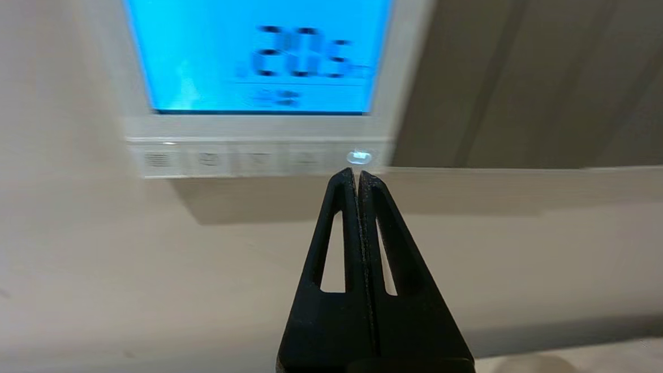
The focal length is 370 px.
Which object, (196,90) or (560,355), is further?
(560,355)

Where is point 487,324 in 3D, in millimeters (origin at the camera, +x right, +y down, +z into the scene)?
(117, 104, 274)

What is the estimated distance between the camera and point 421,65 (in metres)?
0.111

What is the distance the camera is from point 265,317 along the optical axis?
22.7 cm

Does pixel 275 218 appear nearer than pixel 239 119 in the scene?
No

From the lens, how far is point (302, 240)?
181 mm

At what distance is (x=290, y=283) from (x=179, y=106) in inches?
5.05

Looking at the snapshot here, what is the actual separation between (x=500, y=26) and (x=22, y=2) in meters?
0.132

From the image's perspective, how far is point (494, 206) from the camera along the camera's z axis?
183 millimetres

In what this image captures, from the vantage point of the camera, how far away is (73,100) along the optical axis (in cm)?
11.7

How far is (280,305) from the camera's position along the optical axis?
0.219 meters

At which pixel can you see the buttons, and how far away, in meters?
(257, 159), 0.122 meters

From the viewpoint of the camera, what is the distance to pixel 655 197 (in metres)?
0.197

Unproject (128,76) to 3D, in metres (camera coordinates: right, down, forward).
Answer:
(-0.054, -0.030, 0.098)

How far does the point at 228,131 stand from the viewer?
0.373 ft

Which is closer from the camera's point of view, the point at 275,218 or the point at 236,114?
the point at 236,114

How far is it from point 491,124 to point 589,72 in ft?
0.109

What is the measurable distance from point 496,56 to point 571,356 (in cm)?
26.6
